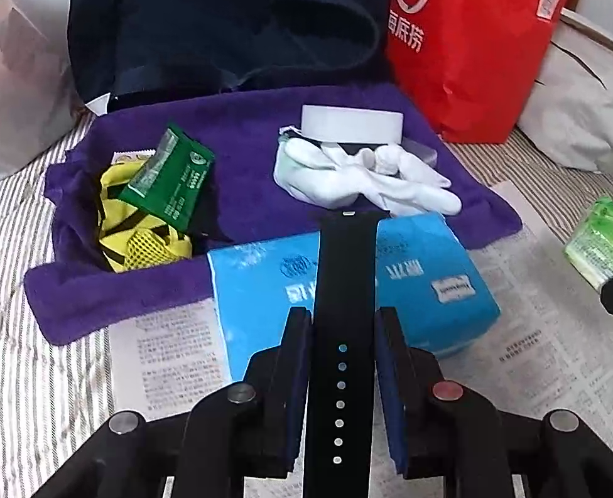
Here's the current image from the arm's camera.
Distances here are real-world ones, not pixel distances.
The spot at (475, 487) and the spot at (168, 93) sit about 0.393 metres from each other.
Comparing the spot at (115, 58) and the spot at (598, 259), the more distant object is the spot at (115, 58).
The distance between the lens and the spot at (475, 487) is 0.052 metres.
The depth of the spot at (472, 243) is 0.297 metres.
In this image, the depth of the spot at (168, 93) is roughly 0.349 metres.
